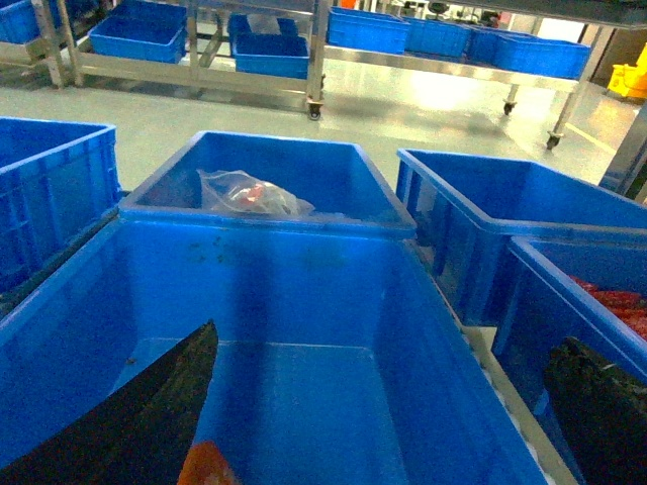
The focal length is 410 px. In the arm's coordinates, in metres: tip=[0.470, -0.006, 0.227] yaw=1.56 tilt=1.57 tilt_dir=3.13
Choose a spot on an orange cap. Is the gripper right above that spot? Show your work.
Orange cap: pixel (207, 468)
Going straight down, the gripper lands: below the picture
Error right in the picture ≈ -0.083 m
Error up in the picture ≈ 0.125 m
Picture right, in the arm's axes = (cos(yaw), sin(yaw)) = (cos(1.56), sin(1.56)) = (0.011, 1.000)
Picture up, in the arm's axes = (-sin(yaw), cos(yaw)) = (-1.000, 0.011)
Move = error right × picture right + error up × picture up = -0.083 × (0.011, 1.000) + 0.125 × (-1.000, 0.011) = (-0.126, -0.082) m
New position = tip + move = (0.470, -0.006) + (-0.126, -0.082) = (0.344, -0.088) m
Length of the move = √((-0.126)² + (-0.082)²) = 0.150 m
Lined up (within 0.02 m)? 0.150 ≥ 0.02, so no
